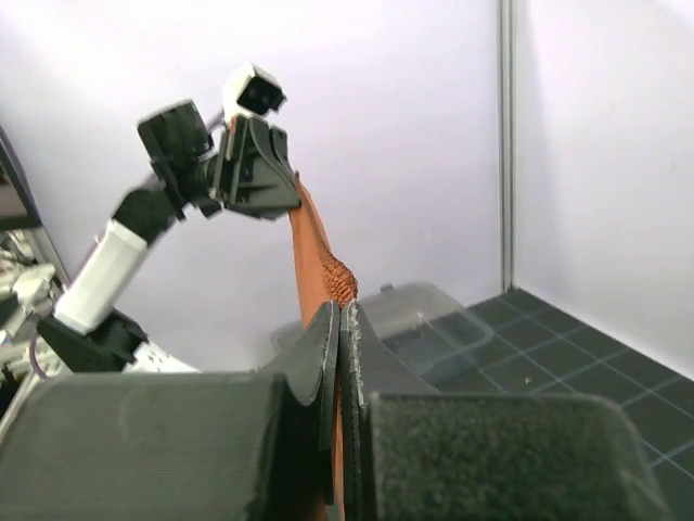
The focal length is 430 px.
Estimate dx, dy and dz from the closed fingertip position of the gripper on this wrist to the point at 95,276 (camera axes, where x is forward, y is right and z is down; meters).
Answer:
(0.386, -0.319, 0.003)

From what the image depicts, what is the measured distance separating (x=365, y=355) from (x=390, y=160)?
929mm

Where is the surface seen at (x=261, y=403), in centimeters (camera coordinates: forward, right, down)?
(3.5, -0.7, 1.2)

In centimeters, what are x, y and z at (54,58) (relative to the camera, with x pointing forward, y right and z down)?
(70.1, -49.1, -33.7)

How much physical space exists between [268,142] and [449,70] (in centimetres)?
67.9

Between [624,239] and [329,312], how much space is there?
0.916 meters

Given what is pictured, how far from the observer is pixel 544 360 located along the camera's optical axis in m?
0.881

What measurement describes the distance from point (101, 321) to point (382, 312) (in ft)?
2.178

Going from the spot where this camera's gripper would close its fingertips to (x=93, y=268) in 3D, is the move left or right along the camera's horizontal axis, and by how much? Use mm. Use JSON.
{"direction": "left", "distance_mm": 319}

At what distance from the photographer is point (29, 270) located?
2.744 ft

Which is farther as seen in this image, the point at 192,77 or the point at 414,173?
the point at 414,173

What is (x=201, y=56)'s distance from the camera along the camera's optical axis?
77.8 cm

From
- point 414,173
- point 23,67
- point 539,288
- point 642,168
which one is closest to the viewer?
point 23,67

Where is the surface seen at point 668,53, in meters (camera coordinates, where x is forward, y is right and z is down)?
(0.684, 0.520, -0.335)

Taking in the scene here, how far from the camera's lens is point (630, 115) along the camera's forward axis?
2.518 feet

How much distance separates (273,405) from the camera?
0.038 meters

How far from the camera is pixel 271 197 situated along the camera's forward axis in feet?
1.369

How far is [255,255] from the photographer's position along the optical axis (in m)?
0.933

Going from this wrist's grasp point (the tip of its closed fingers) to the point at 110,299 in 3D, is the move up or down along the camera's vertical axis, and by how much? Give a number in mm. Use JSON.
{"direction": "down", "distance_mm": 33}

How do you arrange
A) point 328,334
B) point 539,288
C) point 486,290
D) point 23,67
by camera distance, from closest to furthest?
1. point 328,334
2. point 23,67
3. point 539,288
4. point 486,290

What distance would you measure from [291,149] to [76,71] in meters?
0.397

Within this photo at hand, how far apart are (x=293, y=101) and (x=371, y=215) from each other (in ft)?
1.026

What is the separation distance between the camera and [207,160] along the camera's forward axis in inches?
18.63

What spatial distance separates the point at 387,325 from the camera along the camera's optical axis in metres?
1.084

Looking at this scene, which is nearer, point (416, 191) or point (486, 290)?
point (416, 191)

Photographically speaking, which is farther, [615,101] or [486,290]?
[486,290]

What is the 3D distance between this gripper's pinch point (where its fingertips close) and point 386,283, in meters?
0.951
